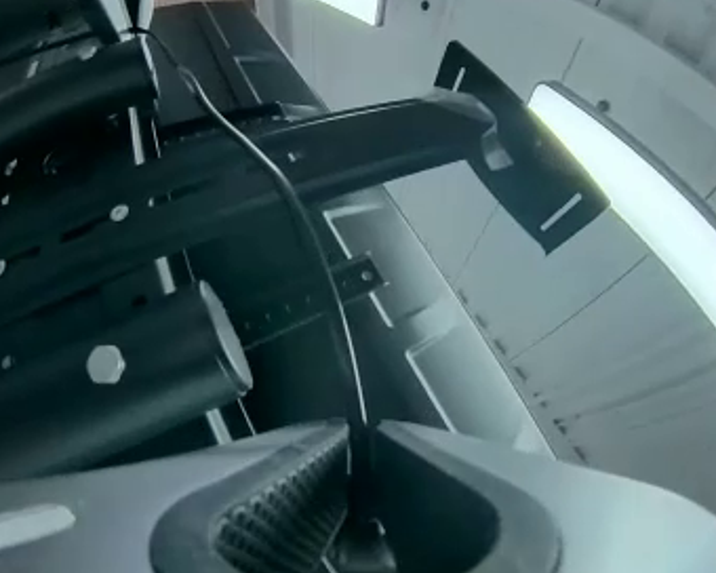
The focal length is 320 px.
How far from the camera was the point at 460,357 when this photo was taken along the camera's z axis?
0.29 metres

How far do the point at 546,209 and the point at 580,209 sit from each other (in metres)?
0.04

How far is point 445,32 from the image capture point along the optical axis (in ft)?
4.52

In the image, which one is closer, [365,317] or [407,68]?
[365,317]

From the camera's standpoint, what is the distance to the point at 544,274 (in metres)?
1.56

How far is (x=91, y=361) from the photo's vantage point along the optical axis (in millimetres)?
90

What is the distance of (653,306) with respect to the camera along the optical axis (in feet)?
3.50

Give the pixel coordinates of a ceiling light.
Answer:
[674,241]

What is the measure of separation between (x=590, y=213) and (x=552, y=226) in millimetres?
51

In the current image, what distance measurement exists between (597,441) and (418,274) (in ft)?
6.95

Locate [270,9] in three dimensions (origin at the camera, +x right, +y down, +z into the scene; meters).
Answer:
(-0.937, -2.869, 2.586)

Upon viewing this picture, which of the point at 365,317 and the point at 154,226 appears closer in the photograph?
the point at 154,226

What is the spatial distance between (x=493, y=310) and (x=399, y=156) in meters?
2.06

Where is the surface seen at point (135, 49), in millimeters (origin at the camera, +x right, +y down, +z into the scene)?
(-157, -162, 162)

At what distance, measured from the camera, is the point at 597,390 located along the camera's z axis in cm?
148.7

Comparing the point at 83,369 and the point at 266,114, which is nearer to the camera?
the point at 83,369

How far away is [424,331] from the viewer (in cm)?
29.0

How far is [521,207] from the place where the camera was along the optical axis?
332mm
